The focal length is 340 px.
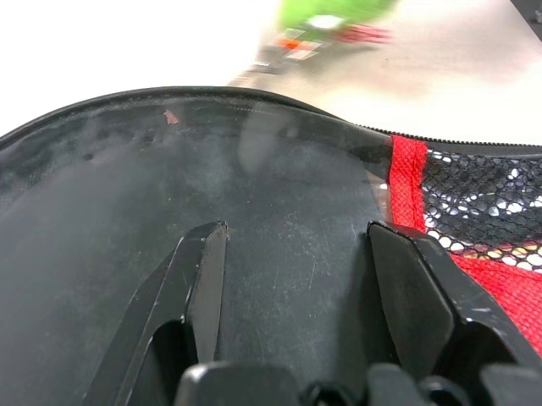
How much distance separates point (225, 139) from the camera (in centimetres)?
14.0

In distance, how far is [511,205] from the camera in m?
0.108

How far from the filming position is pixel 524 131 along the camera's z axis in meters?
0.165

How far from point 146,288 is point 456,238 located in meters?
0.095

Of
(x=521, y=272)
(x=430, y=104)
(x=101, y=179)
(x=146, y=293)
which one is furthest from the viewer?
(x=430, y=104)

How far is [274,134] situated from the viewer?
136 mm

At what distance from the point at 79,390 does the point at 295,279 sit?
0.065 metres

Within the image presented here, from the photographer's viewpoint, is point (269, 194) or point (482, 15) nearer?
point (269, 194)

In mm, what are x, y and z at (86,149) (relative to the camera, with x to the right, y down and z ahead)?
(-77, -23, 138)

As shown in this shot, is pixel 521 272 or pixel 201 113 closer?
pixel 521 272

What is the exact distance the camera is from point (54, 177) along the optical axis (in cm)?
13.2

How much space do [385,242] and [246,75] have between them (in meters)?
0.137

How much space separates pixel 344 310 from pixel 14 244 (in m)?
0.113

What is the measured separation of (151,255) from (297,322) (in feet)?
0.173

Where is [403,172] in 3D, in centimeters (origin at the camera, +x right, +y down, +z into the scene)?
(4.5, -1.1, 11.3)

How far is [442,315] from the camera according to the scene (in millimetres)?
64

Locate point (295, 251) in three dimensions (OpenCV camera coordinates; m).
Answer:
(0.008, 0.015, 0.108)

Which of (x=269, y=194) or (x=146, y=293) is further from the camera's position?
(x=269, y=194)

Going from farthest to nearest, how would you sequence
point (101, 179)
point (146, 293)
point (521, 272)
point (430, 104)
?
1. point (430, 104)
2. point (101, 179)
3. point (521, 272)
4. point (146, 293)

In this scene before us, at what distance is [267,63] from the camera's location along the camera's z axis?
201mm

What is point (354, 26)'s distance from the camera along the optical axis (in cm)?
21.9

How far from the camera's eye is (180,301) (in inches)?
2.51

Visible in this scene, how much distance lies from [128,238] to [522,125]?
19.3 centimetres
